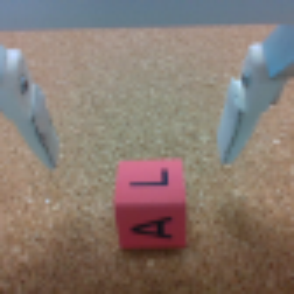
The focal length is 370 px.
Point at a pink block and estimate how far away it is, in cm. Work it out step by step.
Location: (148, 201)
Opposite edges: (150, 162), (150, 246)
Apparent size = 246 - 162 = 84 px
Real size ≈ 4.4 cm
Distance = focal length * real size / apparent size = 370 * 4.4 / 84 = 19.4 cm
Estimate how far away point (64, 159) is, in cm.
26.0
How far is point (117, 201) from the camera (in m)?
0.179
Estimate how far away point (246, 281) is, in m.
0.180
